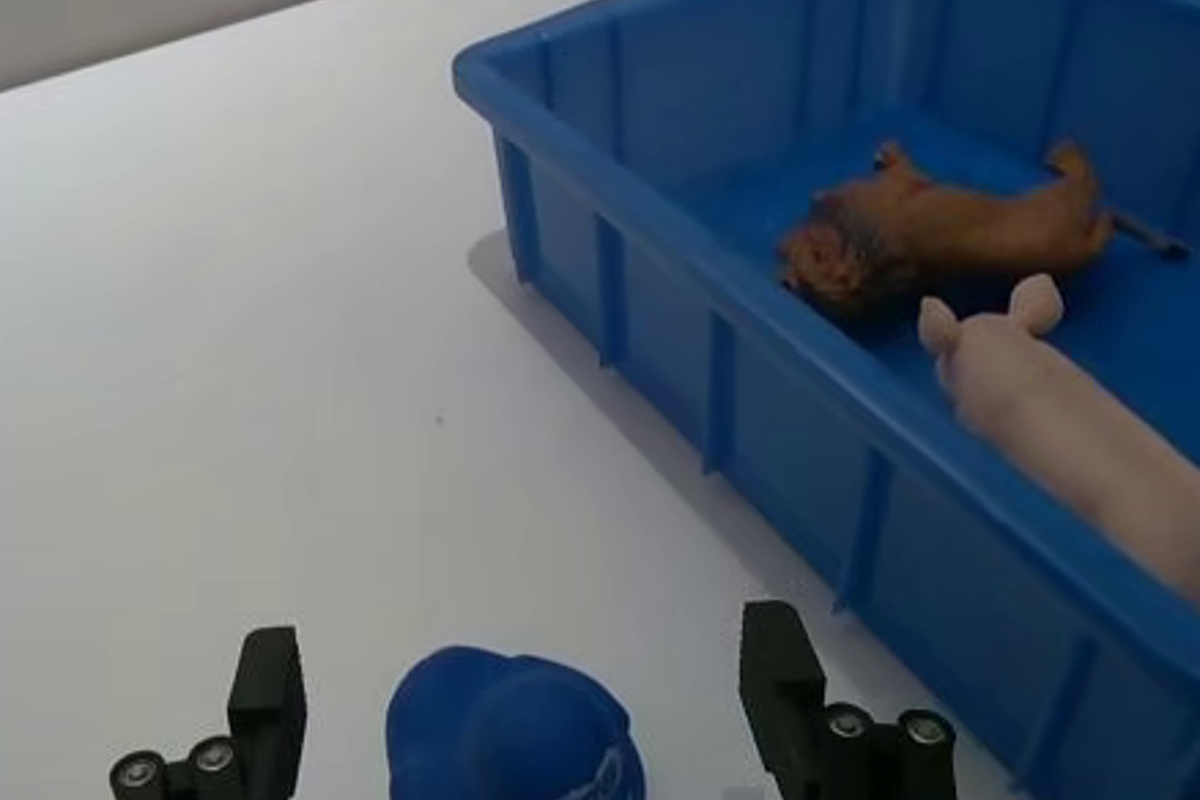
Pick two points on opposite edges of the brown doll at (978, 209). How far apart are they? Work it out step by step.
Actual size ≈ 8.5 cm
Edge pixels: (779, 250), (1096, 186)
Size in the image = √((1096 − 779)² + (250 − 186)²) = 323 px
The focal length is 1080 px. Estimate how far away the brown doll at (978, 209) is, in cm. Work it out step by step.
Depth = focal length × actual size ÷ size in the image = 1080 × 8.5 ÷ 323 = 28.4 cm
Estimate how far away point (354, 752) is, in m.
0.210
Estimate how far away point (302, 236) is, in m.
0.356
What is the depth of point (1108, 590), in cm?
14.8
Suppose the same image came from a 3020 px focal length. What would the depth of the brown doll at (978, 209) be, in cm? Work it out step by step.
Depth = focal length × actual size ÷ size in the image = 3020 × 8.5 ÷ 323 = 79.5 cm
